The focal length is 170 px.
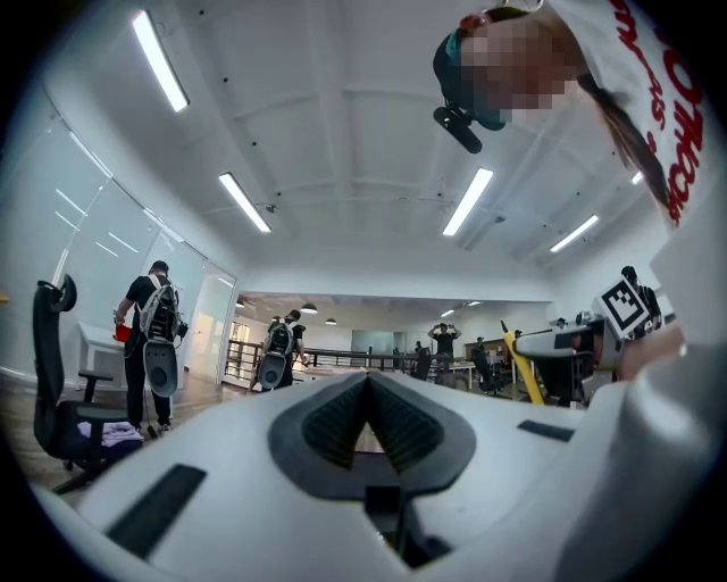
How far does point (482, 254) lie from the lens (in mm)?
3617

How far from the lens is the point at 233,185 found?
1.638 meters

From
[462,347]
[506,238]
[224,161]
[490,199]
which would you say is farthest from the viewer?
[462,347]

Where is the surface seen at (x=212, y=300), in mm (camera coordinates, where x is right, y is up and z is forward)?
(-2912, -205, 2693)

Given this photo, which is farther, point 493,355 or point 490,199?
point 493,355

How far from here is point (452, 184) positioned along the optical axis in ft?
8.005

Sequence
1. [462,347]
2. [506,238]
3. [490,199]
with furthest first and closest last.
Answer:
1. [462,347]
2. [506,238]
3. [490,199]

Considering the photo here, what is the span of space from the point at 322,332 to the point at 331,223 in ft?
10.522

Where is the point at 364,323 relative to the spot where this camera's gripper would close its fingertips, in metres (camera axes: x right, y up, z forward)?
(0.004, -0.927, 4.865)

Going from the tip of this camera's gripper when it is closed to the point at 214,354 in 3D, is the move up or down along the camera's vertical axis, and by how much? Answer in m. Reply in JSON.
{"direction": "down", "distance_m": 1.212}

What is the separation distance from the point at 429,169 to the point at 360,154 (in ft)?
3.625

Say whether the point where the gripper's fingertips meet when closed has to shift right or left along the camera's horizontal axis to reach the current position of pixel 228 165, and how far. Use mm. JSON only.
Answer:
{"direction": "left", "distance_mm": 2141}

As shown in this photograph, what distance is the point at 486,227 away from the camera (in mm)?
2815

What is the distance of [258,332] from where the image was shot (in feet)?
15.491

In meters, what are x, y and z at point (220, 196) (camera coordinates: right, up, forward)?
(-2.595, 1.714, 2.355)

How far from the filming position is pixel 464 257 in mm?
3589

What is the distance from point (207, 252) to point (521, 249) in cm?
694.7

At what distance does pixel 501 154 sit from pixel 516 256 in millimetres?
2940

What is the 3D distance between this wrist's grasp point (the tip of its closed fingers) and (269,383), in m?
2.345

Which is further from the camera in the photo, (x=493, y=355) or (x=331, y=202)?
(x=493, y=355)

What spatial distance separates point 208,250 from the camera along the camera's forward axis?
8.022 feet

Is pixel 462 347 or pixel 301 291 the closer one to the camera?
pixel 301 291

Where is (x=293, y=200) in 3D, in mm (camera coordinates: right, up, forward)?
(-1338, 1714, 2936)

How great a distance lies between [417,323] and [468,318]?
5.936 feet

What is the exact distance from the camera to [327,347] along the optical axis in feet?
16.444

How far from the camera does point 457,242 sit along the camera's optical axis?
12.097 ft

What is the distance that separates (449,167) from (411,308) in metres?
3.784
